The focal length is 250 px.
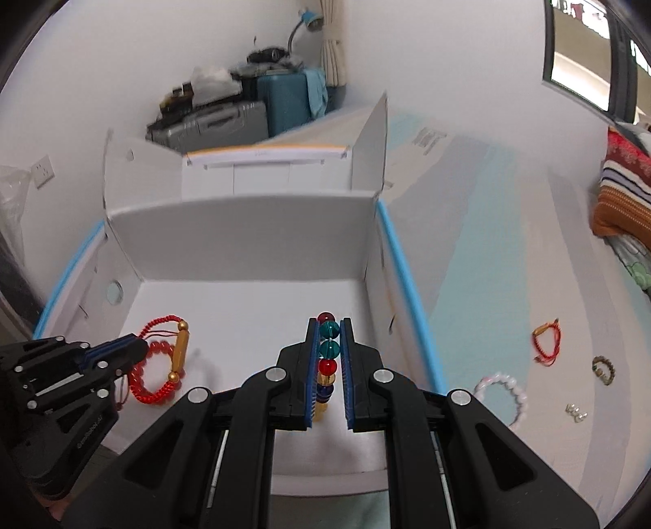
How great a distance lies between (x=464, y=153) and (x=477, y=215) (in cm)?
46.5

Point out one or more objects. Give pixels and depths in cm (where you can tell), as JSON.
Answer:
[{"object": "striped bed cover", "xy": [488, 244], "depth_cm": 39.7}, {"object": "white bead bracelet", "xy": [502, 392]}, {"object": "multicolour bead bracelet", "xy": [327, 348]}, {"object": "brown bead bracelet", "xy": [604, 368]}, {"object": "red cord bracelet", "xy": [547, 339]}]

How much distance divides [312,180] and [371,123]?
0.188 m

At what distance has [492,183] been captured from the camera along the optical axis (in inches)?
24.31

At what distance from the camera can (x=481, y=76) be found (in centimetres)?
71.7

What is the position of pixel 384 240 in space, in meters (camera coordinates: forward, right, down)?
(0.208, 0.044, -0.021)

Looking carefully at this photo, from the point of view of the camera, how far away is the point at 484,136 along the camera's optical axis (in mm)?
879

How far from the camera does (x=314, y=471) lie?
0.158 meters

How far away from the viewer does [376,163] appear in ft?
0.834

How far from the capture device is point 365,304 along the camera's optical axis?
11.38 inches

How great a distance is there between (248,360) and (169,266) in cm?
16.9

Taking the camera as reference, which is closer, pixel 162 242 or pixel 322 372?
pixel 322 372

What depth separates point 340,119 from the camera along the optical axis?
925 mm

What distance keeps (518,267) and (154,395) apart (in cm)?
54.9

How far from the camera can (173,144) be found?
0.592 metres

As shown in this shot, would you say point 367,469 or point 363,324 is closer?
point 367,469

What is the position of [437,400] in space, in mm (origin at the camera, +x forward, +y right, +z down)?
(68, 34, 44)

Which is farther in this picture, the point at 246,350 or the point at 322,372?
the point at 246,350
